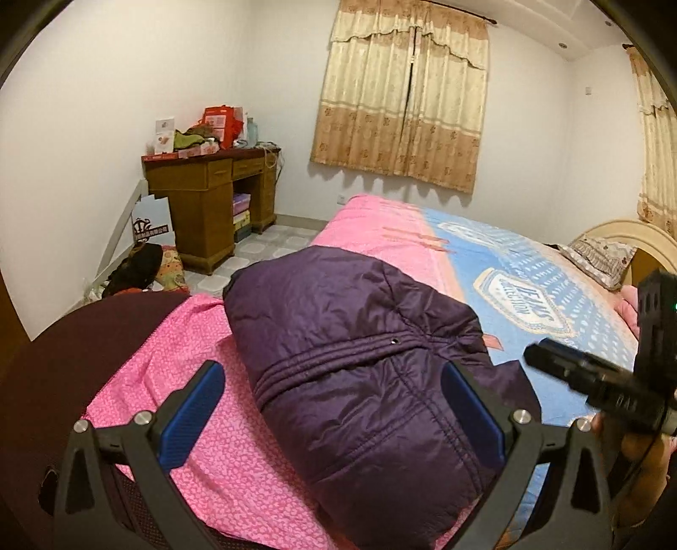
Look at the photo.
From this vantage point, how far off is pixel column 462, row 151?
It's about 1.67 m away.
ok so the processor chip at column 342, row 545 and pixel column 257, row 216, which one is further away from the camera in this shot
The camera can't see the processor chip from here.
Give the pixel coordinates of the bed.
column 499, row 270
